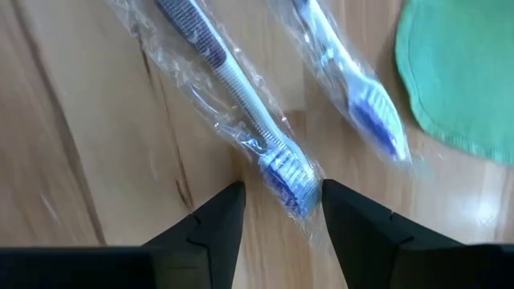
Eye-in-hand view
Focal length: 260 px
Left of the end effector or right of it, where's the blue-and-white toothbrush @ (370, 108)?
=> right
Left of the end effector or right of it, where's the wrapper @ (191, 49)?
=> left
From the wrist camera's point of view, how high or low is the blue-and-white toothbrush @ (370, 108) relative to the gripper's aim?
=> 36 millimeters up
In the wrist-mounted camera's frame, is an up or a down shift needed to point at the wrapper @ (191, 49)?
=> up
